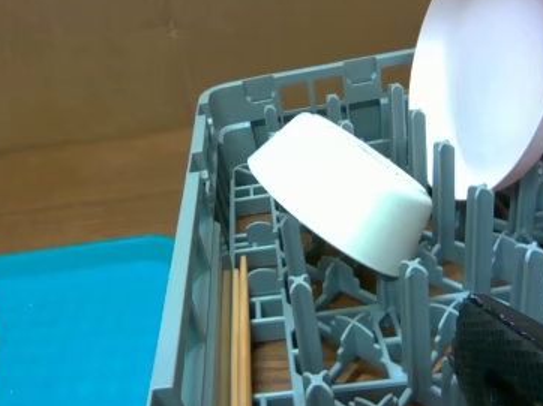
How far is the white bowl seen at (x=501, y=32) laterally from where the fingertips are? right: 195 mm
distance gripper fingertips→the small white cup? 176 mm
